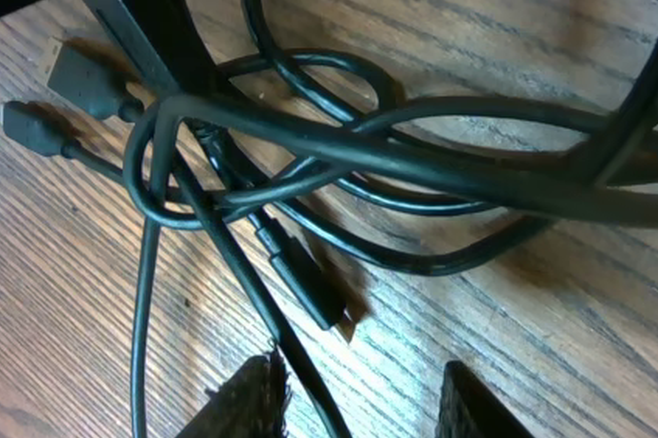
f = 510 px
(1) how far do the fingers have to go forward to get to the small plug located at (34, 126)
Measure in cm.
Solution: Looks like 7.9 cm.
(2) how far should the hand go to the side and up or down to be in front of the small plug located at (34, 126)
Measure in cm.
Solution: Translate 10.4 cm left and 2.7 cm up.
